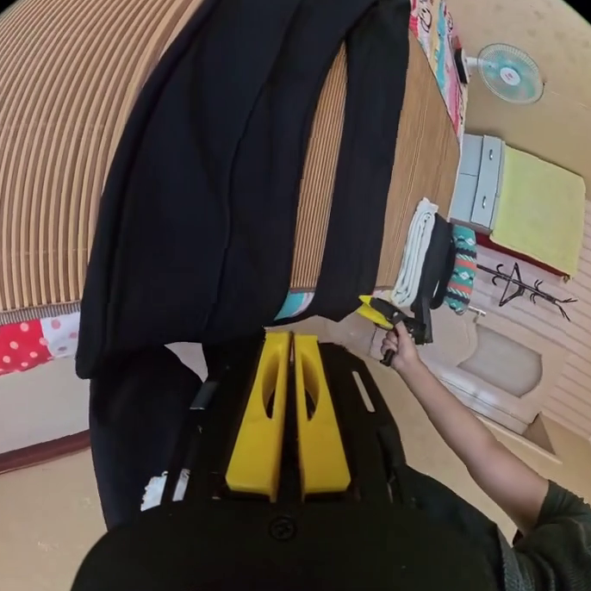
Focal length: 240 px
depth of point [123, 188] (centimetres): 14.2
depth of point [84, 352] (centimetres): 15.8
depth of point [507, 380] (centimetres): 168.1
depth of point [293, 123] (centimetres): 23.2
depth of point [505, 335] (centimetres): 168.4
